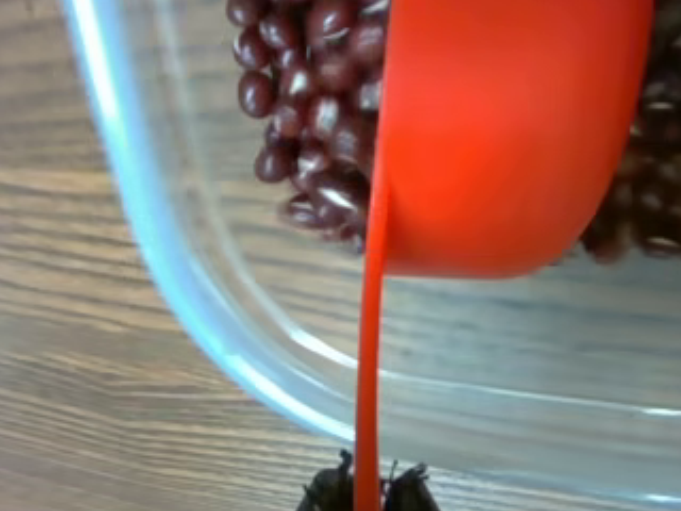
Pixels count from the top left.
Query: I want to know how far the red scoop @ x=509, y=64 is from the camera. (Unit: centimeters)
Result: Approx. 8.8 centimeters
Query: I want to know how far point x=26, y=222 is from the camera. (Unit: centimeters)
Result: Approx. 22.3 centimeters
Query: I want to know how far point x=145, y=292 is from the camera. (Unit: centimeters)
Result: Approx. 21.6 centimeters
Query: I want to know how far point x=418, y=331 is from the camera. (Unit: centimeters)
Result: Approx. 18.4 centimeters
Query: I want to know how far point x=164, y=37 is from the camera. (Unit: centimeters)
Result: Approx. 17.5 centimeters
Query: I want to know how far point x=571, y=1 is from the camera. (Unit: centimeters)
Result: Approx. 8.8 centimeters
